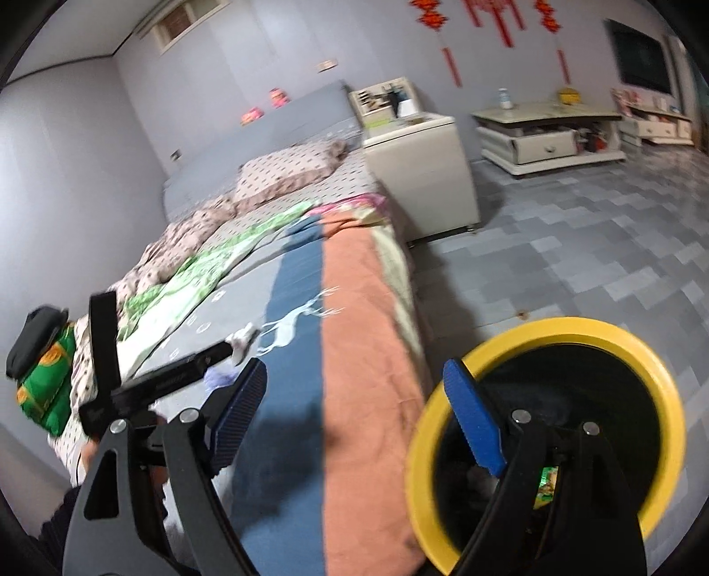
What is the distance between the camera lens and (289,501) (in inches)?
8.11

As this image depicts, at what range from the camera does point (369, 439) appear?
0.249 metres

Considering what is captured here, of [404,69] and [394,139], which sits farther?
[404,69]

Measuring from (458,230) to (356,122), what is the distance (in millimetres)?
1074

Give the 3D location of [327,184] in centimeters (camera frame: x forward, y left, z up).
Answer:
(131.6, 14.8, 52.6)

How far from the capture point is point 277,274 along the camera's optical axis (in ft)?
2.038

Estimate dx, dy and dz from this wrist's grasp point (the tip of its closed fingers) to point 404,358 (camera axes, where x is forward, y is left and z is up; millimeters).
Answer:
(198, -59, -51)

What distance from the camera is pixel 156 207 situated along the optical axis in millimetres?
2076

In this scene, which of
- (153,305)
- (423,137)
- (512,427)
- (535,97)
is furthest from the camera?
(535,97)

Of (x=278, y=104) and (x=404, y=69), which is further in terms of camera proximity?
(x=278, y=104)

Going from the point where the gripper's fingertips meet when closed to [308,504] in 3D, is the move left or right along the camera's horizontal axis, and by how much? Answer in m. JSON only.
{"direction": "left", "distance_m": 0.048}

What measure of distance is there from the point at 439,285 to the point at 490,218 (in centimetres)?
59.1

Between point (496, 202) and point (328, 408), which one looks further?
point (496, 202)

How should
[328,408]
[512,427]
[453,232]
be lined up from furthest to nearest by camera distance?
[453,232] > [328,408] > [512,427]

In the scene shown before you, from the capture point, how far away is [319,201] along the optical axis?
3.697ft

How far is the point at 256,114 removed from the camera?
6.228 feet

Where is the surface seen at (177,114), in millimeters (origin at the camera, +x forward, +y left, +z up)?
(1844, 1777, 1723)

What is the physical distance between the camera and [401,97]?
1.534 meters

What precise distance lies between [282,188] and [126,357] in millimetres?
1316

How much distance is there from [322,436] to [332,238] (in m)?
0.458

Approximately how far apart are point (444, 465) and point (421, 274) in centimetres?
108.3

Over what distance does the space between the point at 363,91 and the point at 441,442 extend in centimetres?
220.0

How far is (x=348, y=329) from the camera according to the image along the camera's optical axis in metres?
0.384

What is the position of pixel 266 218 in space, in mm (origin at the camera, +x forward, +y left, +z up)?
(1345, 467, 365)

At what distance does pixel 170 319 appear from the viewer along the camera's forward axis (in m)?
0.705

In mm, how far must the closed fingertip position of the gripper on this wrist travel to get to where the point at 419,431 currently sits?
134

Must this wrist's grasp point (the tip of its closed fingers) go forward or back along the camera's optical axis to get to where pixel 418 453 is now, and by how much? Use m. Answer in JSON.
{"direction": "forward", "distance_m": 0.067}
